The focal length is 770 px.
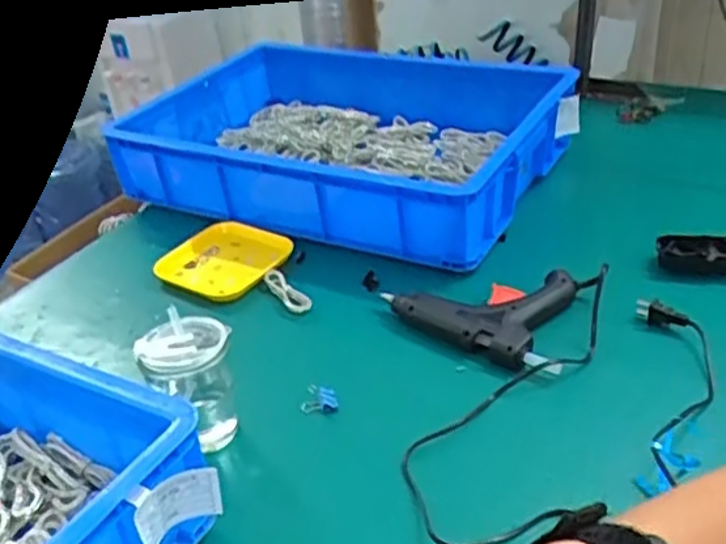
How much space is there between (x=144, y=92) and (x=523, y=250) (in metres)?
1.218

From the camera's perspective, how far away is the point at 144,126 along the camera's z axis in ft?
3.457

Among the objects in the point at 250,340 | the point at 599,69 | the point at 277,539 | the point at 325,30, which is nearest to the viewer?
the point at 277,539

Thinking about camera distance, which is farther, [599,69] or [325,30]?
[325,30]

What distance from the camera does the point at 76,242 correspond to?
5.701ft

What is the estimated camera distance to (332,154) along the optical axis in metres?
1.040

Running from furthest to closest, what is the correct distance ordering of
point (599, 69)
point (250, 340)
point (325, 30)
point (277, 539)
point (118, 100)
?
point (118, 100)
point (325, 30)
point (599, 69)
point (250, 340)
point (277, 539)

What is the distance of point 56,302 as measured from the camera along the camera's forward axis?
3.010 feet

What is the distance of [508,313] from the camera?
0.733 meters

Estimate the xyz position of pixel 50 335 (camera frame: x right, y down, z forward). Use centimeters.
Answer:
(-35.3, 7.2, 86.9)

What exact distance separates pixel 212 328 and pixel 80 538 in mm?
218

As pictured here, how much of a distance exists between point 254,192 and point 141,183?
0.198m

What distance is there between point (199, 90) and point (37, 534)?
716 millimetres

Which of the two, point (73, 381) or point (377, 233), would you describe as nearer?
point (73, 381)

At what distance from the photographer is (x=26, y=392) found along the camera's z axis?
68.0 centimetres

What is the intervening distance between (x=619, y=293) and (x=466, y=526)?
0.276 meters

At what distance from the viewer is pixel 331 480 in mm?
668

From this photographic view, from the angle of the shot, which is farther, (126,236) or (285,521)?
(126,236)

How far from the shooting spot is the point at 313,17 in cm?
156.9

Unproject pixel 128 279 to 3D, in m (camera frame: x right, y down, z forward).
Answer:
(-0.285, 0.009, 0.936)

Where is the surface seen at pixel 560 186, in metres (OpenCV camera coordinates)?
(0.226, -0.098, 0.881)

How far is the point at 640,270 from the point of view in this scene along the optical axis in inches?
30.06

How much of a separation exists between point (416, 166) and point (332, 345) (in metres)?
0.300
